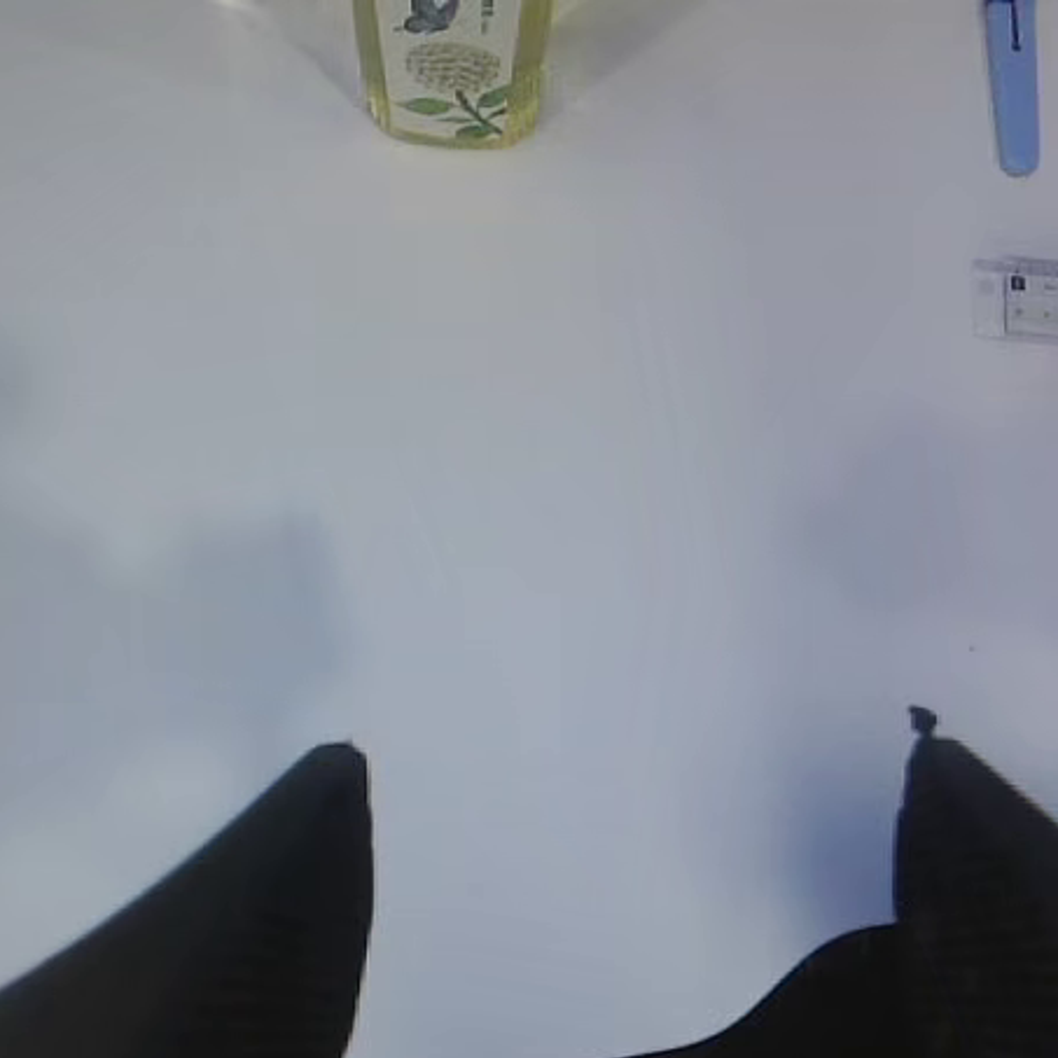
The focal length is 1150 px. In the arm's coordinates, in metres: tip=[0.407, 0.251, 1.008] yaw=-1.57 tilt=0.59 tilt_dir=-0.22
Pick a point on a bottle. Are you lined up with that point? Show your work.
Bottle: at (451, 68)
Spot straight below the gripper: (507, 784)
Error right in the picture: about -0.026 m
Error up in the picture: about 0.216 m
Picture right, in the arm's axes = (cos(yaw), sin(yaw)) = (cos(-1.57), sin(-1.57)) = (0.001, -1.000)
Picture up, in the arm's axes = (-sin(yaw), cos(yaw)) = (1.000, 0.001)
Move = error right * picture right + error up * picture up = -0.026 * (0.001, -1.000) + 0.216 * (1.000, 0.001) = (0.216, 0.026) m
Target = tip + move = (0.407, 0.251) + (0.216, 0.026) = (0.623, 0.277) m
Length of the move = sqrt(0.216^2 + 0.026^2) = 0.218 m
Lined up (within 0.02 m)? 0.218 >= 0.02, so no
